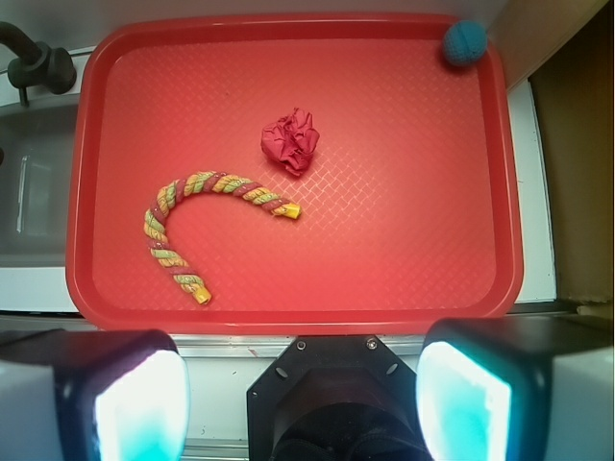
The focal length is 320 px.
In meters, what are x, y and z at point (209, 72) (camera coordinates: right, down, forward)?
(-0.082, -0.163, 0.311)

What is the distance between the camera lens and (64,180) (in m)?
0.315

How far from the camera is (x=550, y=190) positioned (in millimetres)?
292

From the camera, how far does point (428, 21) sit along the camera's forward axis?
29.4 centimetres

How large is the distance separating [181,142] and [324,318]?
0.703ft

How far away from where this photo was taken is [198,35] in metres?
0.310

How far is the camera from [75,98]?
12.65 inches

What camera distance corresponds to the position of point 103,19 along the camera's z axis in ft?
0.991

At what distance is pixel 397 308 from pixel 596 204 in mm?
188

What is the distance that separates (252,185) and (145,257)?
0.124 m

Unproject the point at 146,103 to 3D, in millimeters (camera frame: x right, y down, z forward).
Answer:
(-147, -133, 311)

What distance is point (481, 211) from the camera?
28.8 centimetres

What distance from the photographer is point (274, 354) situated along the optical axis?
11.24 inches

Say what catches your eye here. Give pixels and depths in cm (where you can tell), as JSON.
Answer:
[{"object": "multicolored rope", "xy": [166, 198]}, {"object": "red wad", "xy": [290, 141], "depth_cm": 26.6}]

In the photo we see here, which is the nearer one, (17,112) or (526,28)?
(526,28)
